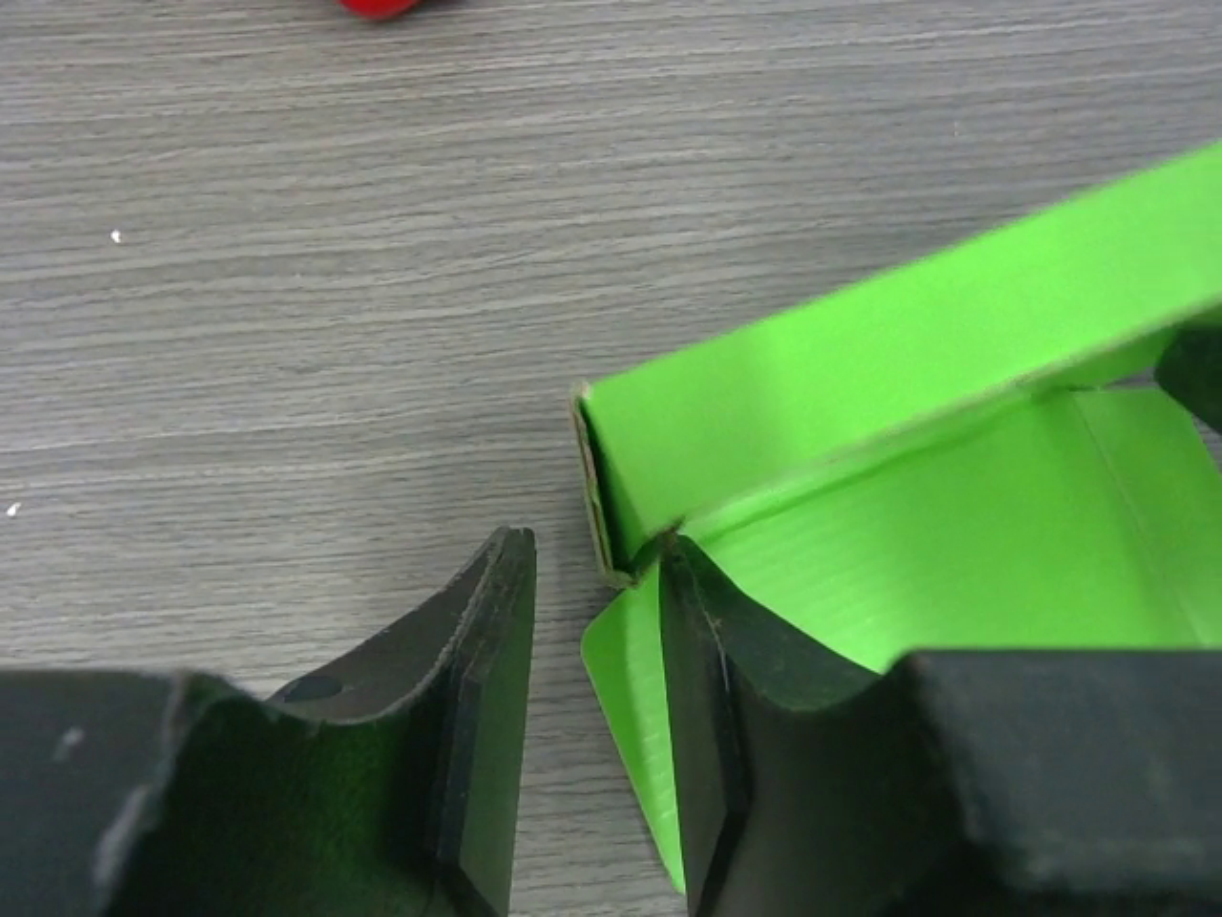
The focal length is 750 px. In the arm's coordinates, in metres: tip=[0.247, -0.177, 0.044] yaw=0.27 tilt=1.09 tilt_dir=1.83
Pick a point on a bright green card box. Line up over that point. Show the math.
Bright green card box: pixel (909, 457)
Spot straight below the gripper: (594, 566)
Gap right in the picture ~ 0.077 m
Gap up in the picture ~ 0.025 m
Picture right, in the arm's axes = (cos(yaw), sin(yaw)) = (cos(0.27), sin(0.27)) = (0.964, 0.267)
Picture up, in the arm's axes = (-sin(yaw), cos(yaw)) = (-0.267, 0.964)
Move = gap right * picture right + gap up * picture up = 0.077 * (0.964, 0.267) + 0.025 * (-0.267, 0.964) = (0.068, 0.045) m
New position = tip + move = (0.247, -0.177) + (0.068, 0.045) = (0.315, -0.132) m
Length of the move = sqrt(0.068**2 + 0.045**2) = 0.082 m
Lined up to begin with (within 0.02 m)? 0.082 >= 0.02, so no
